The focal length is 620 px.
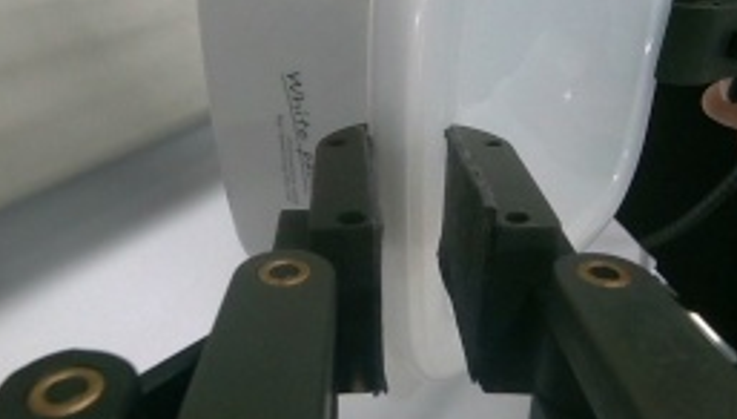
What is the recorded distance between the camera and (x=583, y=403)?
0.072 metres

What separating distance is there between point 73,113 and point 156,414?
30.0cm

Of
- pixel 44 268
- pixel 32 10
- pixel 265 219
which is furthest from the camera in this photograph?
pixel 32 10

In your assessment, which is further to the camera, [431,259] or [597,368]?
[431,259]

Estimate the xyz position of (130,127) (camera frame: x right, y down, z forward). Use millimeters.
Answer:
(-131, -45, 341)

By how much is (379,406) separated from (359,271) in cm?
28.7

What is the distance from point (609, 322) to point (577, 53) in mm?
127

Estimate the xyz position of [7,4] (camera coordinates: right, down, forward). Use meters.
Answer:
(-0.200, -0.113, 0.339)

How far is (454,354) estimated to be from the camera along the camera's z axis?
0.150 metres

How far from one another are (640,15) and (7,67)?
0.302 m

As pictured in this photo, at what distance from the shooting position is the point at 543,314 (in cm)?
8.1

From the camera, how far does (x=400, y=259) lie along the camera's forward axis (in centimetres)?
12.6

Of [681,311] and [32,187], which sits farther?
[32,187]

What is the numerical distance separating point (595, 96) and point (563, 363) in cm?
13.1

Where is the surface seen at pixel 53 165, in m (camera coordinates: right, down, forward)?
(-0.157, -0.022, 0.308)

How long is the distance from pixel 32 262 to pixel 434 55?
0.257 m

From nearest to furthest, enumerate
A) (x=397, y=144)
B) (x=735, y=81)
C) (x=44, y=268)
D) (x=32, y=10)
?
1. (x=397, y=144)
2. (x=735, y=81)
3. (x=44, y=268)
4. (x=32, y=10)

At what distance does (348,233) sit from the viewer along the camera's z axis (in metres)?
0.081

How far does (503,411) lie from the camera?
39.3 centimetres

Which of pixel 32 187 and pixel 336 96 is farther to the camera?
pixel 32 187

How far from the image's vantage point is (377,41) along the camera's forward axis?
0.352 ft

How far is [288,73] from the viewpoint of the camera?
0.140m

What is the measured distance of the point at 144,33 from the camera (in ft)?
1.241
